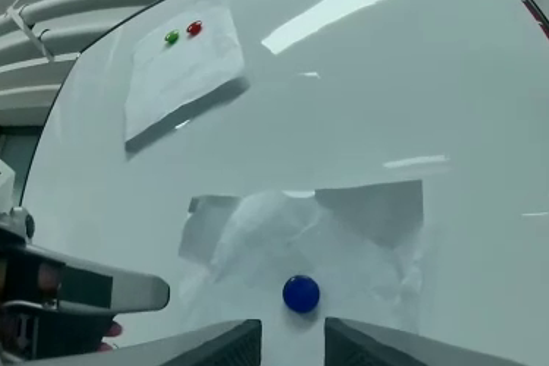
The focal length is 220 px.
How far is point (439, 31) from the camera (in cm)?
19.7
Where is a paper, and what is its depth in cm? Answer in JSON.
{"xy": [355, 240], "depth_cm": 17.3}
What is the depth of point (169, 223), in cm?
22.2
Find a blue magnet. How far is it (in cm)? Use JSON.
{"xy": [302, 293], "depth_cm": 16.8}
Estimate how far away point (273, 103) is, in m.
0.22
